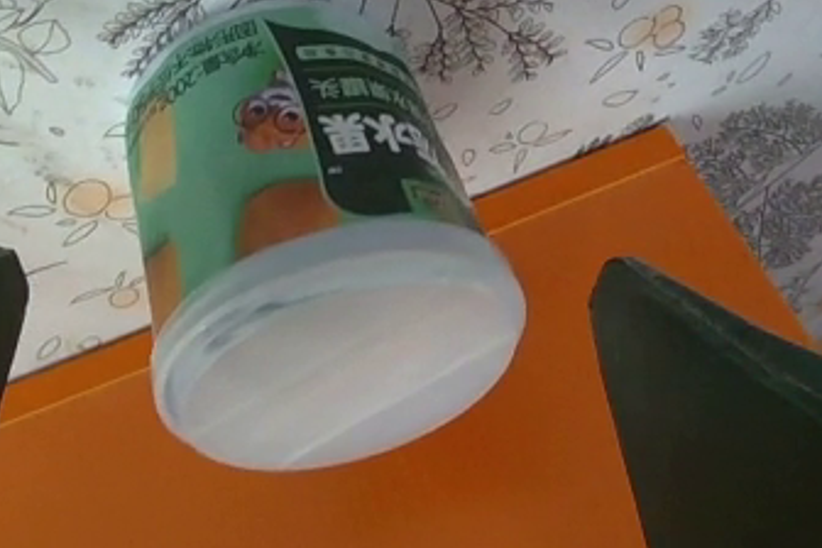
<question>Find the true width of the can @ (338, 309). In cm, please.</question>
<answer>~5.9 cm</answer>
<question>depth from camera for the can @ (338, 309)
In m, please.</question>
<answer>~0.156 m</answer>
